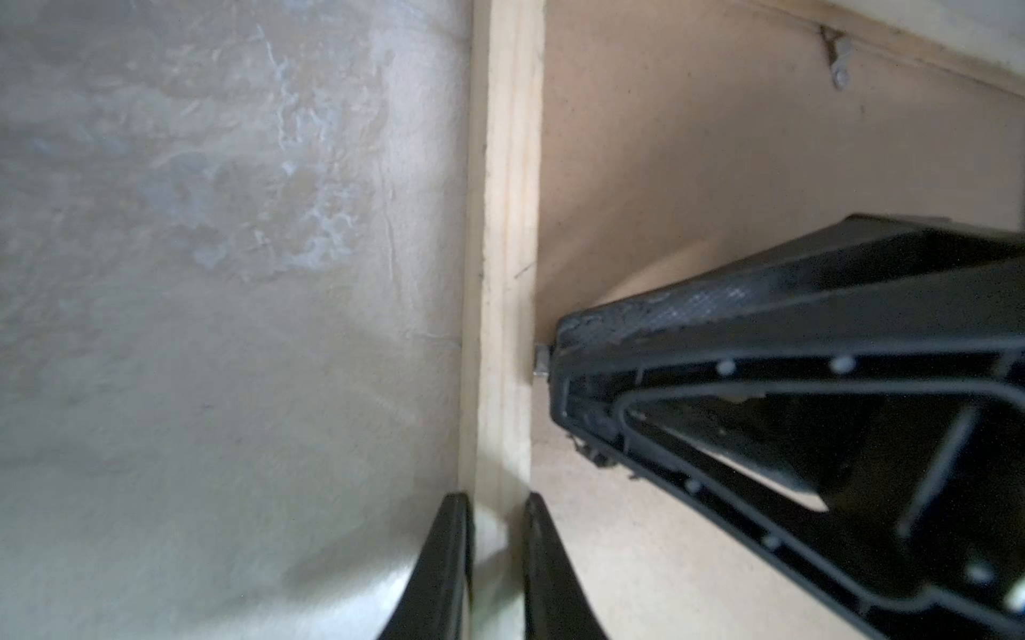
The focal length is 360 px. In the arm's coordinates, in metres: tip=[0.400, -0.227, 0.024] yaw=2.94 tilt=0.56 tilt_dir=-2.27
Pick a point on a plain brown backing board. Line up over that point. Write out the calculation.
Plain brown backing board: at (710, 152)
Going straight down, the gripper lands at: (485, 504)
Offset right in the picture: about 0.073 m
Offset up in the picture: about 0.098 m
Picture right, in the arm's axes = (cos(yaw), sin(yaw)) = (cos(2.94), sin(2.94)) = (-0.980, 0.200)
Picture up, in the arm's axes = (-sin(yaw), cos(yaw)) = (-0.200, -0.980)
Move = offset right * picture right + offset up * picture up = 0.073 * (-0.980, 0.200) + 0.098 * (-0.200, -0.980) = (-0.091, -0.081) m
Target = tip + move = (0.400, -0.227) + (-0.091, -0.081) = (0.309, -0.308) m
Length of the move = sqrt((-0.091)^2 + (-0.081)^2) = 0.122 m
Lined up already (within 0.02 m)? 0.122 >= 0.02, so no
